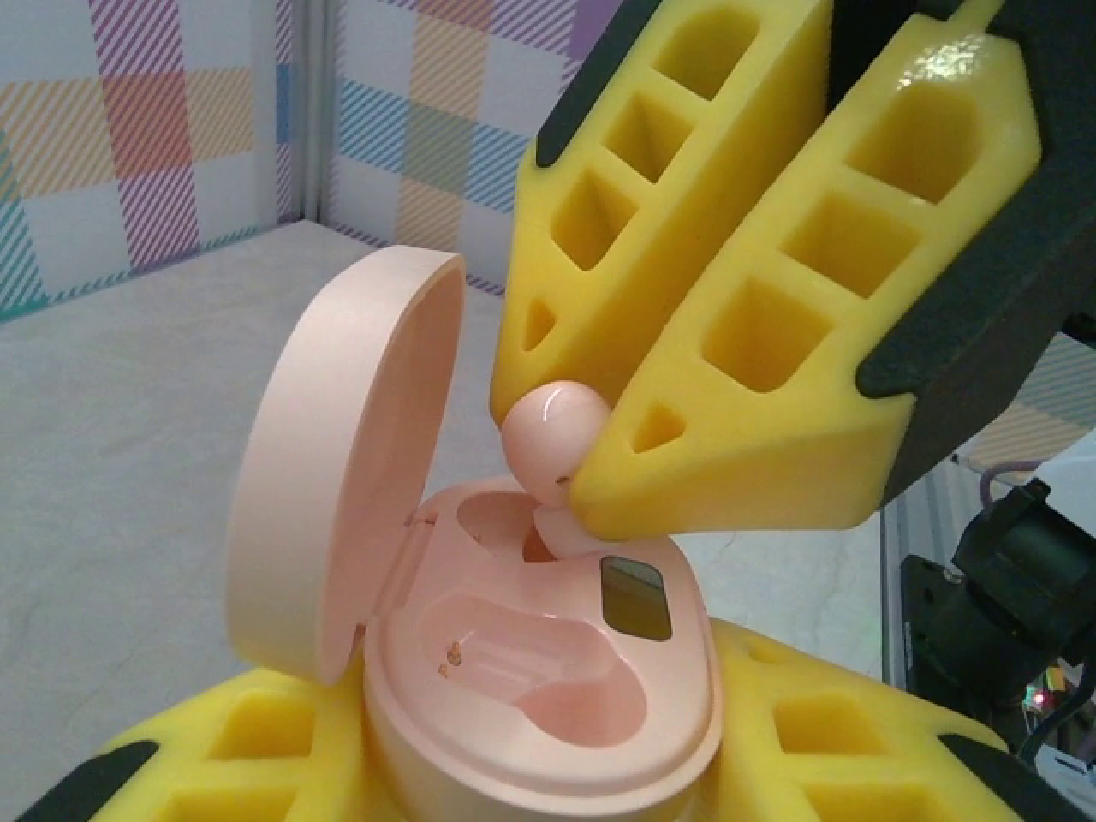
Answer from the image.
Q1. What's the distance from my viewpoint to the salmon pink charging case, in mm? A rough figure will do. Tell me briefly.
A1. Somewhere near 71 millimeters.

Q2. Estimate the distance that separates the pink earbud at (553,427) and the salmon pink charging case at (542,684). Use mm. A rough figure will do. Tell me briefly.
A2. They're about 28 millimeters apart.

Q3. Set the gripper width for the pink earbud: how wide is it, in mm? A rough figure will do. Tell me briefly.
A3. Roughly 11 millimeters.

